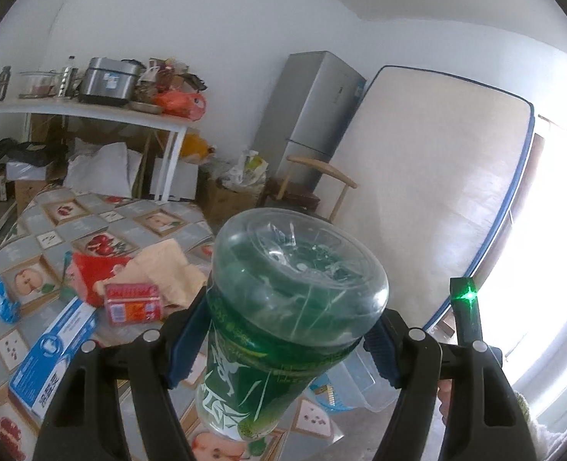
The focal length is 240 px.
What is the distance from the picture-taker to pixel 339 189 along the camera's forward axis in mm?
1894

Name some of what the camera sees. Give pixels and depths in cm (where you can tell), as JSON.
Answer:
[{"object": "red can", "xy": [131, 307], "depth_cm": 27.4}, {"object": "fridge", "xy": [310, 112], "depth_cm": 180.3}, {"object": "green plastic bottle", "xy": [283, 323], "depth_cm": 7.2}, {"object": "fruit-patterned table", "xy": [91, 223], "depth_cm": 45.1}, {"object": "mattress", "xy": [430, 185], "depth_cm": 130.6}, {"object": "small blue wrapper", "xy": [4, 303]}]

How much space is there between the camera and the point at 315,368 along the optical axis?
79 millimetres

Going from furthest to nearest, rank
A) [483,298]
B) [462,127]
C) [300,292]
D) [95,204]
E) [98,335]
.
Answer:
[483,298] > [462,127] > [95,204] > [98,335] > [300,292]

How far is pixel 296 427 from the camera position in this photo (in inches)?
9.53

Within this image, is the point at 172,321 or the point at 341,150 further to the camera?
the point at 341,150

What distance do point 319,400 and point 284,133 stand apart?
1.960 m

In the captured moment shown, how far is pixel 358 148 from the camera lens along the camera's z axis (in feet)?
5.870

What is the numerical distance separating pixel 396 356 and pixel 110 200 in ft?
2.602

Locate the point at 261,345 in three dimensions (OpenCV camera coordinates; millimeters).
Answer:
(-8, 40, 75)

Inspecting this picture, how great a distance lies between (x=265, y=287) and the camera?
75mm

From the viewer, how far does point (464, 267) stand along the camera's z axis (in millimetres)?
1086

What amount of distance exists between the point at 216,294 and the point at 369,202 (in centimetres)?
172.5

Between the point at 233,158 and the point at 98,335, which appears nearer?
the point at 98,335

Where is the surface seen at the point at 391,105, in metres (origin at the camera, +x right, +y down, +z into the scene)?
(0.871, -1.005, 1.572)

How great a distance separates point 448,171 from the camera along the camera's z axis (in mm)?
1214

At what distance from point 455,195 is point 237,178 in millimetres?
1511

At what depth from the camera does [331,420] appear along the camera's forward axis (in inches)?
10.89
